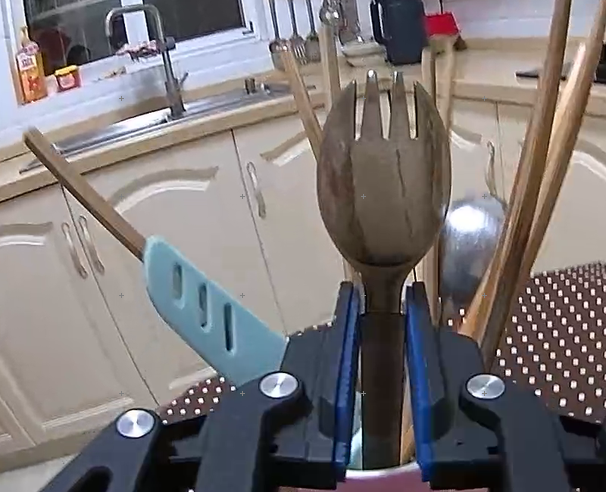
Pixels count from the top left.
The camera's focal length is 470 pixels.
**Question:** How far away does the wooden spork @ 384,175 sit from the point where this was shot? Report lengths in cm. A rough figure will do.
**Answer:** approx. 12 cm

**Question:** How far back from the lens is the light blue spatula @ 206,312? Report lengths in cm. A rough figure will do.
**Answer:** approx. 15 cm

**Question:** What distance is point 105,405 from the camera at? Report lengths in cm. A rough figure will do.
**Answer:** approx. 117 cm

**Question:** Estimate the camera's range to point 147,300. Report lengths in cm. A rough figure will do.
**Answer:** approx. 112 cm

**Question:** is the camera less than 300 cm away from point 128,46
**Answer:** yes

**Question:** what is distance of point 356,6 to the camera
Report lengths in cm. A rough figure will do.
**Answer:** approx. 162 cm

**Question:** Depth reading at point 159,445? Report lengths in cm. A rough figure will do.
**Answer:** approx. 7 cm

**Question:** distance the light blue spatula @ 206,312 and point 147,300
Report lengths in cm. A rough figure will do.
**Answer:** approx. 105 cm

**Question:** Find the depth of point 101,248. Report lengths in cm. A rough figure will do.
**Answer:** approx. 104 cm

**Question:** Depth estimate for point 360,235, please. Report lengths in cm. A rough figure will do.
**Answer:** approx. 12 cm

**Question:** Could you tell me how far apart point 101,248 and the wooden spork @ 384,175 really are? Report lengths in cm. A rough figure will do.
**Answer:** approx. 105 cm

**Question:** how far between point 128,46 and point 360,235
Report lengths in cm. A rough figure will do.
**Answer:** approx. 147 cm

